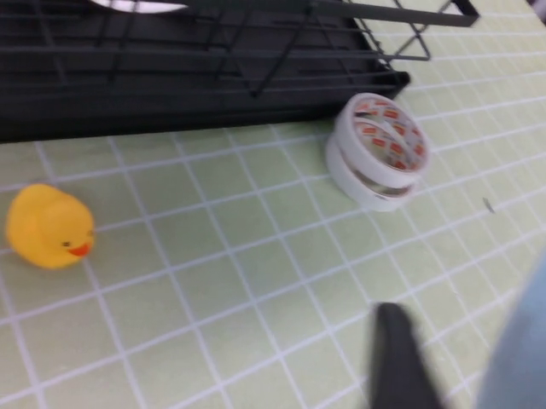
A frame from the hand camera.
Query: Determine whether the spot at pixel (525,158) is positioned farther from the camera than the spot at pixel (143,333).
Result: Yes
Query: the spot at pixel (325,166) further than 100 centimeters from cam
Result: No
Query: Which is farther from the spot the photo was taken from, the spot at pixel (300,206) or the spot at pixel (79,196)?
Result: The spot at pixel (300,206) is farther.
Query: Which one is deeper in the image, the spot at pixel (179,293) or the spot at pixel (84,354)?
Result: That would be the spot at pixel (179,293).
Query: What's the straight distance from the spot at pixel (525,158) over to the spot at pixel (325,166)?
Result: I get 32.0 centimeters.
Query: For the log: distance between the spot at pixel (84,354) and the spot at pixel (179,293)?
Result: ~7.1 centimeters
